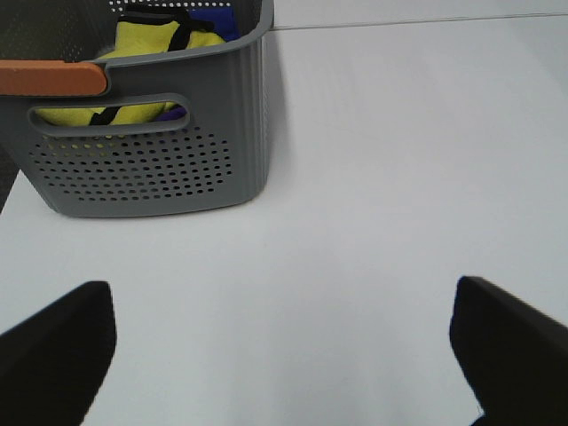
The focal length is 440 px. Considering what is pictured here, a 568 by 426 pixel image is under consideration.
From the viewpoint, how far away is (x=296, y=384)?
33.3cm

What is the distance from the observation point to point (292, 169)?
47.2 cm

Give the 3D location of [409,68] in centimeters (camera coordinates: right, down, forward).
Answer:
(16.7, -16.4, 57.7)

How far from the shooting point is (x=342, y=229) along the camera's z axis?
41.9 centimetres

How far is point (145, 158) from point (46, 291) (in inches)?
5.83

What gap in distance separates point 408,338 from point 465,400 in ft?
0.185

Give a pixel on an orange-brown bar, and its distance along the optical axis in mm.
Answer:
[52,78], 288 mm

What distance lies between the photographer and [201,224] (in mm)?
428

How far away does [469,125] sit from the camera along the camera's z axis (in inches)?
19.96

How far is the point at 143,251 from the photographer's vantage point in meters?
0.410

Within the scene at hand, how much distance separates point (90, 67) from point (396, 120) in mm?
345

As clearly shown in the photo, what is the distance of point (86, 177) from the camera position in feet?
1.247

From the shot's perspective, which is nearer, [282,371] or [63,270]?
[282,371]

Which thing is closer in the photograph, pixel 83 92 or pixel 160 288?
pixel 83 92

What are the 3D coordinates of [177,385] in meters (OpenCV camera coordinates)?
(-0.080, 0.145, 0.333)

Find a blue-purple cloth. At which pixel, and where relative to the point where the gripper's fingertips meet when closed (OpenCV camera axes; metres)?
(222, 22), offset (-0.079, -0.257, 0.459)

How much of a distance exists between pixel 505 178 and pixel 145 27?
0.435 m

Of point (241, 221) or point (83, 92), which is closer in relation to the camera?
point (83, 92)

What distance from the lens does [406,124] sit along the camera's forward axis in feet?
1.672
